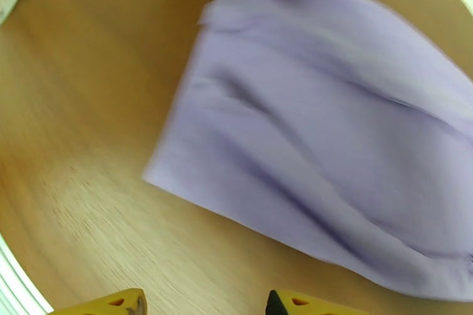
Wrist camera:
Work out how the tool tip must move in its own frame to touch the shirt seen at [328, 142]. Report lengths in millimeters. 85mm to the right, 13mm up and 114mm forward, relative to the hand.
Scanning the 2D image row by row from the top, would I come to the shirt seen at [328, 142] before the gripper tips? Yes.
